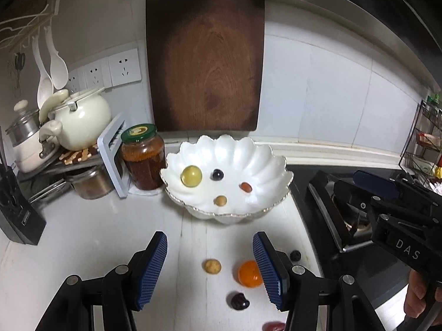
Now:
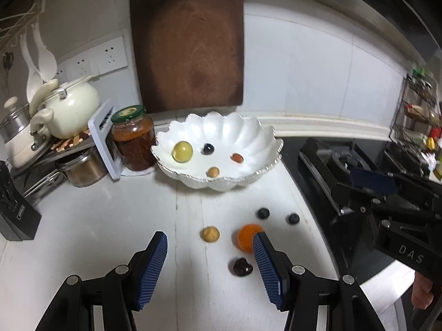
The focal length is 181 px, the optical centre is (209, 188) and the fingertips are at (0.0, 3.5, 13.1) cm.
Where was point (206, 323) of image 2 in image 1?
out of view
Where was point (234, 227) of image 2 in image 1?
[236, 262]
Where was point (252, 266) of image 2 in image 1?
[249, 300]
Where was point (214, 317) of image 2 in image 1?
out of view
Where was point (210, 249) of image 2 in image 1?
[211, 281]
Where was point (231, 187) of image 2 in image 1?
[236, 221]
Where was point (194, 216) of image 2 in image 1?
[197, 246]
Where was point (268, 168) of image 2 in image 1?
[276, 204]
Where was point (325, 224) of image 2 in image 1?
[325, 260]
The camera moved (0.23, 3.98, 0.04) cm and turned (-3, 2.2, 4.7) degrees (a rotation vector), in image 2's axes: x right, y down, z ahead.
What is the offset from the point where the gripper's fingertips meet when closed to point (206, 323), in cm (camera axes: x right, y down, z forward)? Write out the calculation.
In image 1: out of view, so can't triangulate
Depth ≈ 19.6 cm
Right of the camera ≈ -0.4 cm
Down from the camera ≈ 18.3 cm
From the fingertips = (right, down, depth) − fingertips = (-0.4, 18.3, 19.6) − (0.0, 3.5, 13.1) = (-0.4, 14.8, 6.5) cm
Would the fingertips close on that exact spot? no
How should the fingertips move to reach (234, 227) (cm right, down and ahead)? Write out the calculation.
In image 1: (236, 262)
Lens distortion: too large to triangulate
Depth ≈ 30.6 cm
Right of the camera = (x − centre x) × depth / focal length = (234 − 209) × 30.6 / 181 = 4.2 cm
Down from the camera = (y − centre y) × depth / focal length = (227 − 188) × 30.6 / 181 = 6.6 cm
From the fingertips = (right, down, depth) − fingertips = (4.2, 6.6, 30.6) − (0.0, 3.5, 13.1) = (4.2, 3.1, 17.5) cm
Would the fingertips close on that exact spot? no
